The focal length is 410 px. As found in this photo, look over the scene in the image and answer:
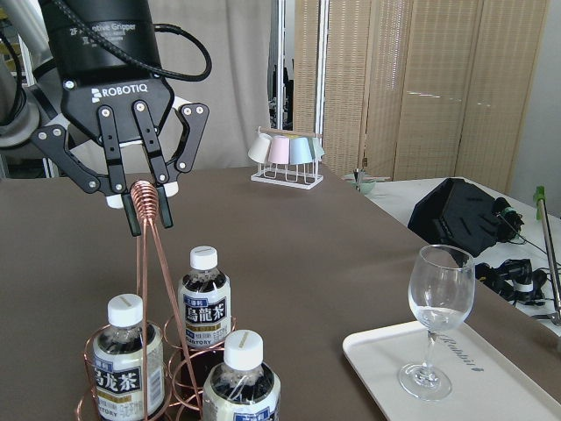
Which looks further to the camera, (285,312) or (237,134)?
(237,134)

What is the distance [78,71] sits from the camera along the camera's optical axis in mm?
301

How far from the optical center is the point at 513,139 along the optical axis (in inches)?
98.35

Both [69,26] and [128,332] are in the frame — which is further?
[128,332]

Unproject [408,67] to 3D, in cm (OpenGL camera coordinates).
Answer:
(70.1, 78.3, -223.3)

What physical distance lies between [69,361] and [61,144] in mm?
422

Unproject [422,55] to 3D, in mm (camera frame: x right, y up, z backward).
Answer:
(771, 843, -2224)

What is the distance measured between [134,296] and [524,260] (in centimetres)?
82.8

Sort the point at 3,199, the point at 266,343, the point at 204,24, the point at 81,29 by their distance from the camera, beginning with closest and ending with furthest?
the point at 81,29 < the point at 266,343 < the point at 3,199 < the point at 204,24

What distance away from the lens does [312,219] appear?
110.7 centimetres

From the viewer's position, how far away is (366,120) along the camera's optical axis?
208.9 cm

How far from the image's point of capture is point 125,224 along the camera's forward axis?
106.5cm

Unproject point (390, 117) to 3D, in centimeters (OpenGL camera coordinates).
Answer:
(61.4, 51.5, -228.7)

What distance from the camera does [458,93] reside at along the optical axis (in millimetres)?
2340

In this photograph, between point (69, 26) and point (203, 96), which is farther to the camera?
point (203, 96)

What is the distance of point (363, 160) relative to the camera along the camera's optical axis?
7.008 feet

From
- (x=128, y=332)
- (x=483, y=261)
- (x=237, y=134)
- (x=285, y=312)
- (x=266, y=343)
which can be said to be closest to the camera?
(x=128, y=332)

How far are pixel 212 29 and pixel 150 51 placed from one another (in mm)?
1820

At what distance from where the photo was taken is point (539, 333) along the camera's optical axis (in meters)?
0.659

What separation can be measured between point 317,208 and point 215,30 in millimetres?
1242

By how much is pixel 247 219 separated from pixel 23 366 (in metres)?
0.623

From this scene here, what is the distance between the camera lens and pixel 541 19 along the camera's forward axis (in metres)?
2.235

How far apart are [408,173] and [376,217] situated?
145.4 centimetres
